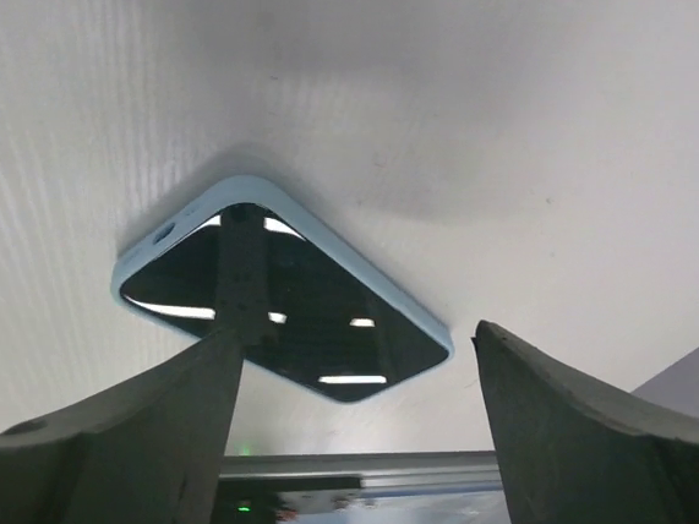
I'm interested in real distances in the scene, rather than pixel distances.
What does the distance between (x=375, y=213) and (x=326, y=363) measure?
3.46 inches

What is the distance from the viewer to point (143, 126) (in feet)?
0.452

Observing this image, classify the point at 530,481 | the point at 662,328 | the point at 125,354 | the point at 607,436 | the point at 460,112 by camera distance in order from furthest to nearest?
the point at 662,328 → the point at 125,354 → the point at 460,112 → the point at 530,481 → the point at 607,436

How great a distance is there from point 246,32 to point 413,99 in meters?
0.050

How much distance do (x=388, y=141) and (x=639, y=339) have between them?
22.4 cm

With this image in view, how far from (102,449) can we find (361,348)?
0.160m

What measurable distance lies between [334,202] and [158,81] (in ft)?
0.218

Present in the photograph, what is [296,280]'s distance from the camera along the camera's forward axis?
181 millimetres

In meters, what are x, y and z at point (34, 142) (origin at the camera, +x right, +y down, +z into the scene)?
(-0.089, -0.034, 0.138)

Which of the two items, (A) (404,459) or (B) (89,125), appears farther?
(A) (404,459)

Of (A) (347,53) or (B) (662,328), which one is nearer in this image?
(A) (347,53)

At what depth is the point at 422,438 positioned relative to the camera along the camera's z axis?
358 millimetres

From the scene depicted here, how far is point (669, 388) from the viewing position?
1.033 feet

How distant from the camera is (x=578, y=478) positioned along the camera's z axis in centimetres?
7.6

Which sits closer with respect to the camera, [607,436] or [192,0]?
[607,436]

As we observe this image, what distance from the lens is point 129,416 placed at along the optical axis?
0.078 m

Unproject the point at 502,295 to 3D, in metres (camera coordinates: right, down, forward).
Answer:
(0.073, 0.016, 0.225)

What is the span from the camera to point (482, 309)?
0.232m

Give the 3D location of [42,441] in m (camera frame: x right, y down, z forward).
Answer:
(-0.040, 0.023, 0.062)

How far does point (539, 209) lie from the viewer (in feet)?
0.604

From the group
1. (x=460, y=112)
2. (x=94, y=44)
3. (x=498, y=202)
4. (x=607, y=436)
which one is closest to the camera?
(x=607, y=436)

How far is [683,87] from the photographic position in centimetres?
14.9

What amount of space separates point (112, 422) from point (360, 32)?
0.107m
